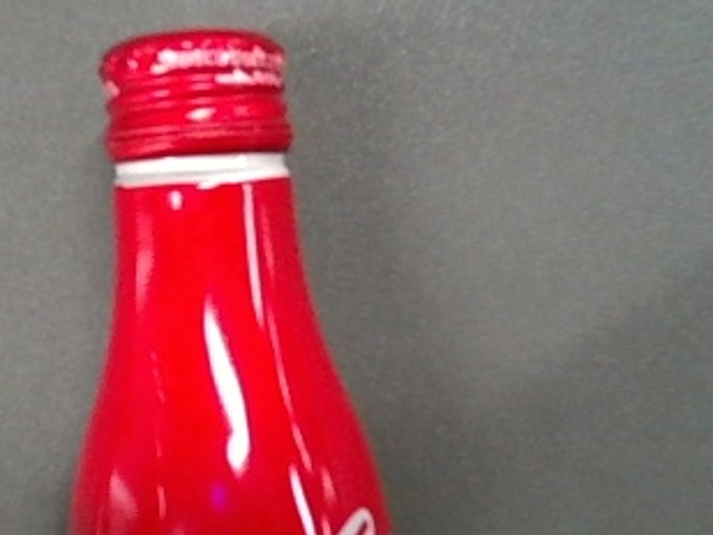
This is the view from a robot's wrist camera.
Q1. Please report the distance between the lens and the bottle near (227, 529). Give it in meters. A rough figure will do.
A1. 0.12 m.

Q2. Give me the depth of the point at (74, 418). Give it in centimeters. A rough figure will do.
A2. 16 cm.

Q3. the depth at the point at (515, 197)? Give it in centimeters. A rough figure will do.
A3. 17 cm.

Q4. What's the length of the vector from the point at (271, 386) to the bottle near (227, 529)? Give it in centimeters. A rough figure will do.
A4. 2 cm.

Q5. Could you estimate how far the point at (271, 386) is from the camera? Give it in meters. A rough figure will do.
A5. 0.13 m.

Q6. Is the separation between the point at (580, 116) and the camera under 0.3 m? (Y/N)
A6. Y.

